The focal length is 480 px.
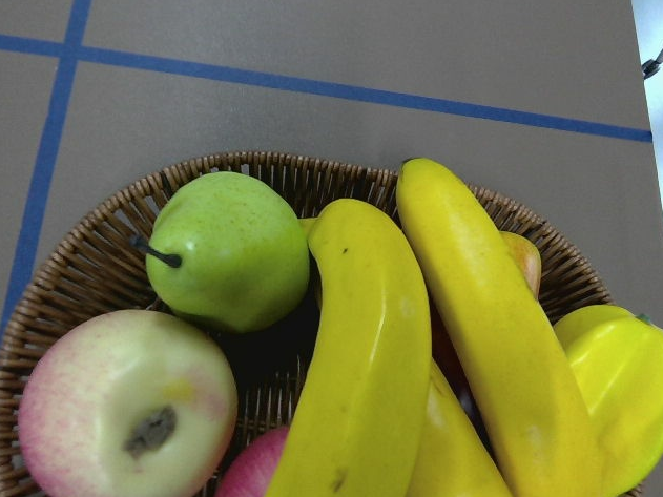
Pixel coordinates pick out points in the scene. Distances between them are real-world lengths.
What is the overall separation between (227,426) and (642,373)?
0.565 ft

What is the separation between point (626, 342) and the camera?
20.6cm

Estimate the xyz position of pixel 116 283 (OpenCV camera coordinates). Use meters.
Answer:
(-0.105, 0.017, 0.237)

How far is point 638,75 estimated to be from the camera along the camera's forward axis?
0.366 meters

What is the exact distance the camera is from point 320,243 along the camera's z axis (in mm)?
192

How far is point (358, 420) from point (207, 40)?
9.99 inches

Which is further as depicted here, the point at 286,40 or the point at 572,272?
the point at 286,40

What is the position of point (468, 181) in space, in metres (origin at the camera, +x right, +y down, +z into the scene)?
(0.089, -0.044, 0.316)

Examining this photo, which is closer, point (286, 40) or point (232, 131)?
point (232, 131)

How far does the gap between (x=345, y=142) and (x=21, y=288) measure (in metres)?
0.197

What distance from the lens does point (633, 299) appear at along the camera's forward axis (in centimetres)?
32.2

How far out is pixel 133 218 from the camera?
23.4 cm

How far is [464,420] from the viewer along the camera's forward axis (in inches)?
7.12

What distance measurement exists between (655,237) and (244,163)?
0.941 feet

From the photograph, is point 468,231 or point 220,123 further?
point 220,123

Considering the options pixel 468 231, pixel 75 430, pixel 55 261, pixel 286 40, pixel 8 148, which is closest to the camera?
pixel 75 430

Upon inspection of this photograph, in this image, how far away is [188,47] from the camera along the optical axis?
0.295 metres

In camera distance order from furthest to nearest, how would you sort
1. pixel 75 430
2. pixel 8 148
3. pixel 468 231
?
pixel 8 148, pixel 468 231, pixel 75 430

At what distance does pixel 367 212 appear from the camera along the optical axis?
19.1 centimetres

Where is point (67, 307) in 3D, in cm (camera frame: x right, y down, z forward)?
(-12.0, 2.7, 22.1)

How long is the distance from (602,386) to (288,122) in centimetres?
21.7

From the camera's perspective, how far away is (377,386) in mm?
145

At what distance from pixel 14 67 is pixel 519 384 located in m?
0.305
